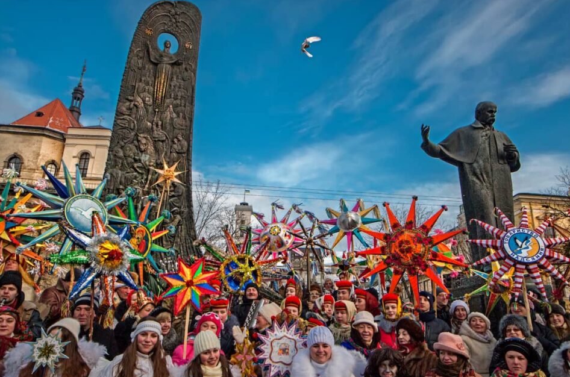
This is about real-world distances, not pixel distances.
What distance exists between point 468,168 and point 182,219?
36.7 feet

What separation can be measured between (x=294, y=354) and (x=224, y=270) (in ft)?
14.7

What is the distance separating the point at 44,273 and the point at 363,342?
13.2 meters

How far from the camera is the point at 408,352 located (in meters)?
4.40

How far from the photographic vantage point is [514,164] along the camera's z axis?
29.7 feet

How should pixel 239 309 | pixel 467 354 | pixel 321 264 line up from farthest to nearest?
pixel 321 264 → pixel 239 309 → pixel 467 354

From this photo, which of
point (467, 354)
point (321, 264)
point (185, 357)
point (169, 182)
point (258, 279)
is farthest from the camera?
point (169, 182)

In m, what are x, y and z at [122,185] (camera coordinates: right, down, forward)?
(-6.40, -0.10, 15.90)

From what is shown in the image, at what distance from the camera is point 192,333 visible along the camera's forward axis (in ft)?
20.0

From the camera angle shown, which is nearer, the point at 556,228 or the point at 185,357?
the point at 185,357

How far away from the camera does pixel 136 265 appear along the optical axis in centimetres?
1111

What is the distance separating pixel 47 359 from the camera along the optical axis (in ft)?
12.2

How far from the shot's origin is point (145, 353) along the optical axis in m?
4.07

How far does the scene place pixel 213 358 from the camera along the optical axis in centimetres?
402

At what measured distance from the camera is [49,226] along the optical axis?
10865mm

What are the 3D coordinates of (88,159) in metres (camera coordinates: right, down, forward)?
(-18.83, -2.79, 38.93)

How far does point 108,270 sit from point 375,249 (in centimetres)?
427

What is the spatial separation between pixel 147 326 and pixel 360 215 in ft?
25.3

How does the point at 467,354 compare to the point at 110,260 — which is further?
the point at 110,260

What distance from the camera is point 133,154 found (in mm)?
16449

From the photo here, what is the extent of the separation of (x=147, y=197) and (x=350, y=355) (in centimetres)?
1100

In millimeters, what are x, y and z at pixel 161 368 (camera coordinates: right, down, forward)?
(-1238, 1805, 4021)
